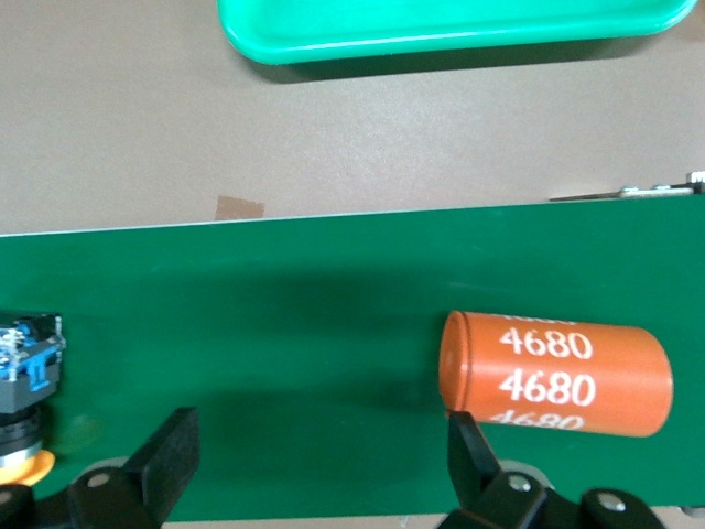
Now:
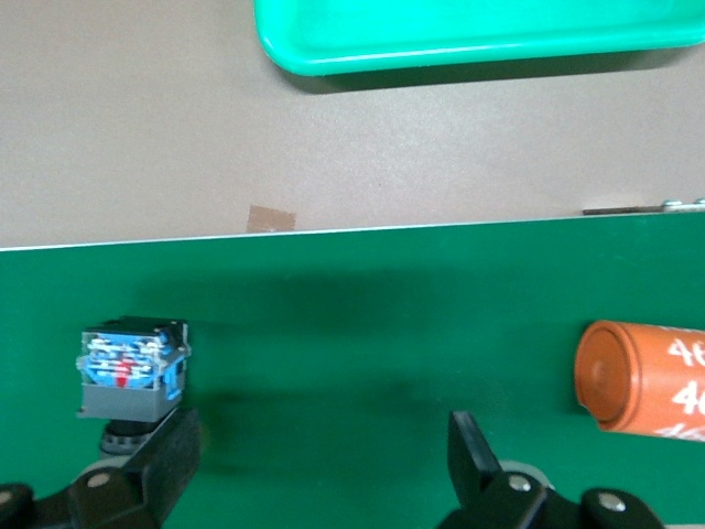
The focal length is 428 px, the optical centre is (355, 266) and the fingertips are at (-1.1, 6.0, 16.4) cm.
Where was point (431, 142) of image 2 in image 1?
[398, 132]
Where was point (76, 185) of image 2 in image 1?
[43, 176]
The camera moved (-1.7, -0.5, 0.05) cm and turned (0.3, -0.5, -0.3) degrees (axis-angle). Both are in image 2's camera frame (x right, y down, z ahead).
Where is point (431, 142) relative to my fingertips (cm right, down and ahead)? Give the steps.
Match in image 1: (398, 132)
Lens distortion: small
Corrected for the turn = (398, 132) rotated by (-0.3, 0.5, 0.3) degrees = (402, 135)
Disparity in x = 402 − 431 = -29 px
Pixels from centre = 402 − 355 = 47 px
Depth = (focal length × move right − pixels from centre × move ahead) / disparity = (428 × (-1.7) − 47 × 0.05) / (-29) = (-727.6 − 2.35) / (-29) = -729.95 / (-29) = 25.2 cm
Right of the camera = (x − centre x) × depth / focal length = (431 − 355) × 25.2 / 428 = 4.5 cm
Down from the camera = (y − centre y) × depth / focal length = (142 − 266) × 25.2 / 428 = -7.3 cm
From the fingertips = (right, down, depth) − fingertips = (4.5, -7.3, 25.2) − (-1.1, 6.0, 16.4) = (5.6, -13.3, 8.8) cm
If I closed now, would that point be between the fingertips? no
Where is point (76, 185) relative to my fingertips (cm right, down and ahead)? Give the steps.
Match in image 1: (43, 176)
Lens distortion: small
Corrected for the turn = (43, 176) rotated by (-0.3, 0.5, 0.3) degrees = (49, 177)
Disparity in x = 49 − 76 = -27 px
Pixels from centre = 49 − 355 = -306 px
Depth = (focal length × move right − pixels from centre × move ahead) / disparity = (428 × (-1.7) − (-306) × 0.05) / (-27) = (-727.6 − (-15.3)) / (-27) = -712.3 / (-27) = 26.4 cm
Right of the camera ≈ -17.4 cm
Down from the camera ≈ -5.0 cm
From the fingertips = (right, down, depth) − fingertips = (-17.4, -5.0, 26.4) − (-1.1, 6.0, 16.4) = (-16.3, -11.0, 10.0) cm
If I closed now, would that point be between the fingertips? no
